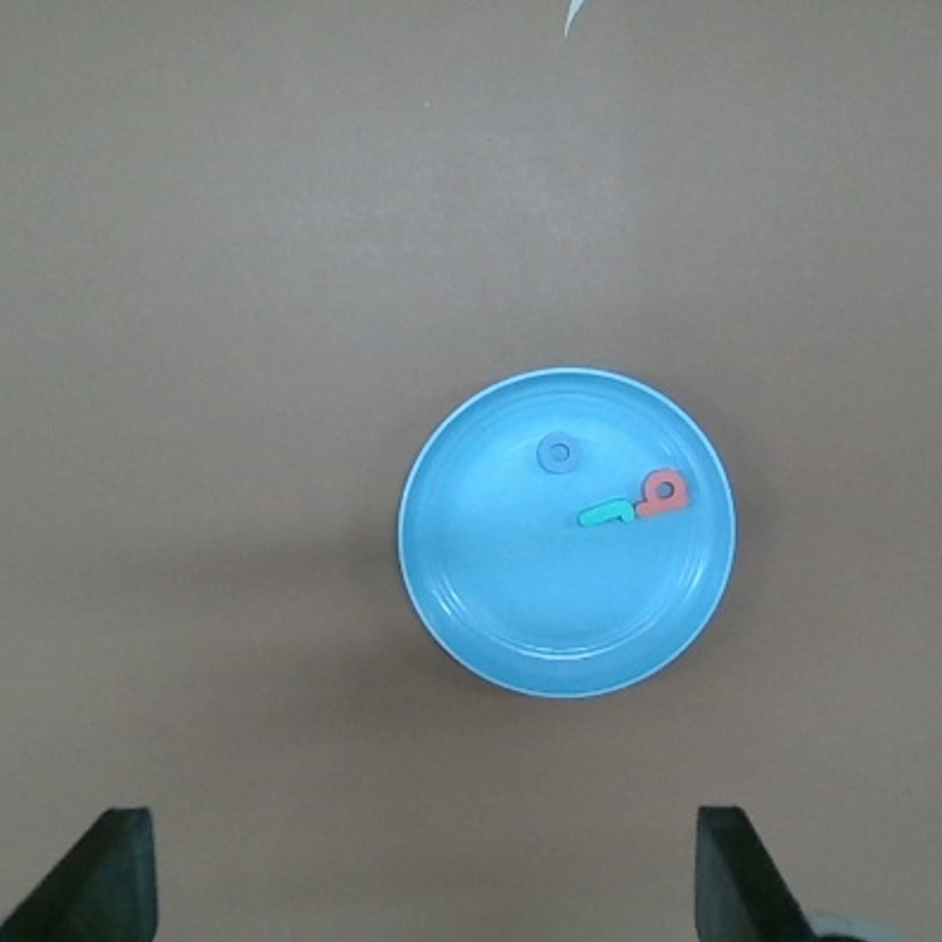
- fingertip-to-blue plate located at x=501, y=601 distance (centimeters): 39.5
